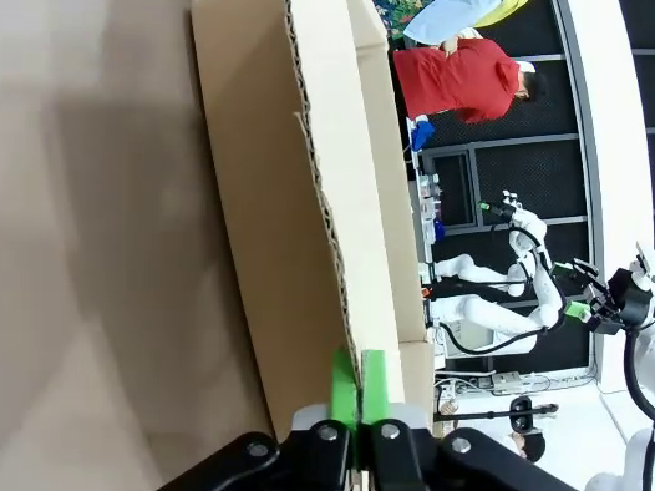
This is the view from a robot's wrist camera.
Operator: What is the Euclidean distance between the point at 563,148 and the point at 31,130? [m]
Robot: 4.88
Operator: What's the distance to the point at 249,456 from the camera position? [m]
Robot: 0.10
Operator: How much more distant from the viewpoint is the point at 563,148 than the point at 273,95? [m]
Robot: 3.95
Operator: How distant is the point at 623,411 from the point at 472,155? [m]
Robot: 3.22
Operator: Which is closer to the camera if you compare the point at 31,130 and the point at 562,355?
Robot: point at 31,130
